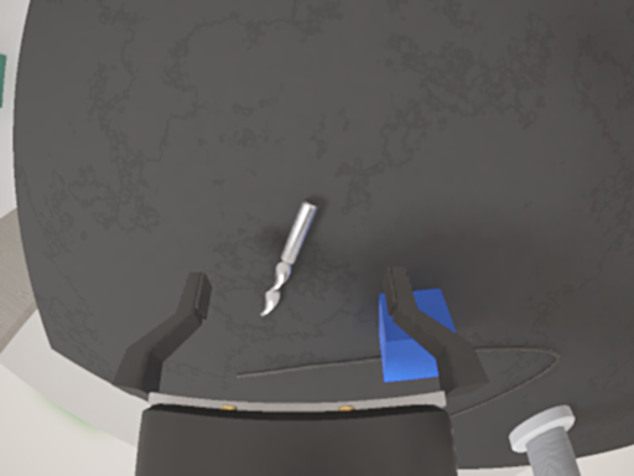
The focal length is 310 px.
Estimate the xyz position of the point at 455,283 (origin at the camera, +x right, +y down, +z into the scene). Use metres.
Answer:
(0.082, 0.027, 0.173)

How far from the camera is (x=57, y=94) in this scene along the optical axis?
12.6 centimetres

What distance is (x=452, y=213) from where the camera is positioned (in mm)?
151

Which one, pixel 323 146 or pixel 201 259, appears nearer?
pixel 323 146

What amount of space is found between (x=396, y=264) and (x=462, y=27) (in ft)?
0.411

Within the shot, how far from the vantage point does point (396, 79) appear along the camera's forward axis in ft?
0.397

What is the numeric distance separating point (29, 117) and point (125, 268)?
0.413 feet

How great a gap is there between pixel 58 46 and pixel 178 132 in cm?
10.0

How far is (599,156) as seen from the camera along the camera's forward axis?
4.89 inches

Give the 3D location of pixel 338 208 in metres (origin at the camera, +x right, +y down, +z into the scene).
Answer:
(0.011, -0.014, 0.154)

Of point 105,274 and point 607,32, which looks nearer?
point 607,32

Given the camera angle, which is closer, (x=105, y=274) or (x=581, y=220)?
(x=581, y=220)

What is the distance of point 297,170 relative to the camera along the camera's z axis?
0.477 ft

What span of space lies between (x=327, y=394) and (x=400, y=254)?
0.481 feet

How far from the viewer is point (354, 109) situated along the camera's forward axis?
5.09 inches

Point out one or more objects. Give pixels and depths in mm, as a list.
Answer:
- block (403, 347): 150 mm

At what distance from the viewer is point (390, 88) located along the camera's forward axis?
123mm

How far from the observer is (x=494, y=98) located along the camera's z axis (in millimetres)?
120
